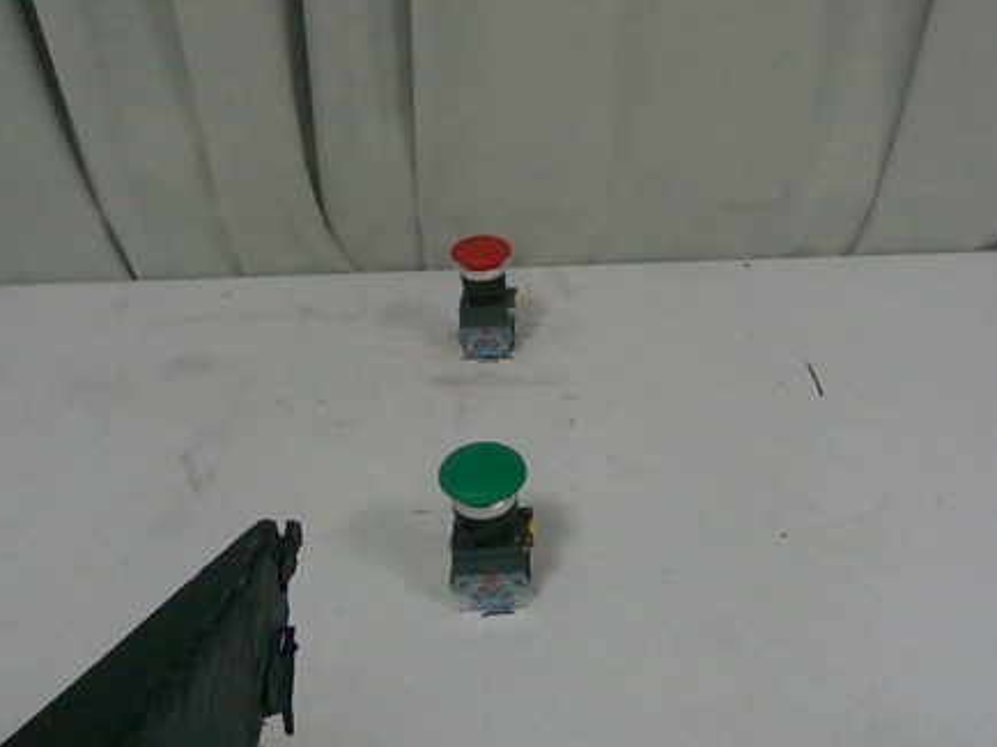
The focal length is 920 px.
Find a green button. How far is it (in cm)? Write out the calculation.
Position in the image: (483, 474)
Edge pixels: (439, 474), (524, 474)
Span in the image = 524 − 439 = 85 px
Physical span ≈ 3.7 cm
Distance = focal length × physical span ÷ span in the image = 920 × 3.7 ÷ 85 = 40.0 cm
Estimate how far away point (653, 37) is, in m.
0.60
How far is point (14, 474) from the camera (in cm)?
51.9
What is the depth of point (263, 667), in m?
0.09
